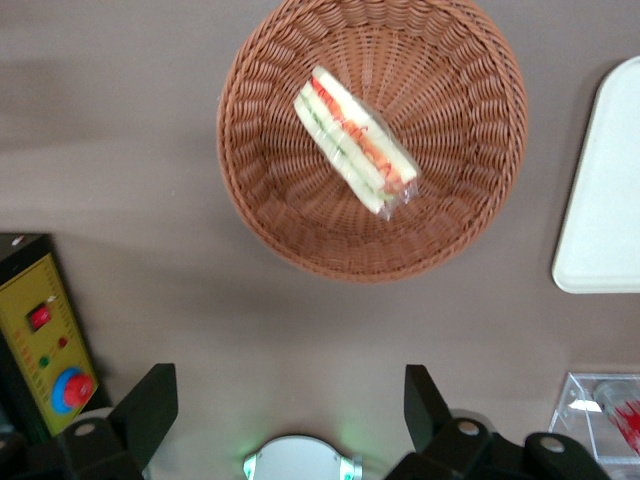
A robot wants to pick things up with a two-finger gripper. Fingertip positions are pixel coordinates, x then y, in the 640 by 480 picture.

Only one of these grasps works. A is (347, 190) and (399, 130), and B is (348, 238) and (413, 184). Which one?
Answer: A

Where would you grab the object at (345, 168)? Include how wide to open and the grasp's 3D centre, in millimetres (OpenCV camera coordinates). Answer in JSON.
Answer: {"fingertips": [[339, 191], [404, 127]], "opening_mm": 76, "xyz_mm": [41, -72, 330]}

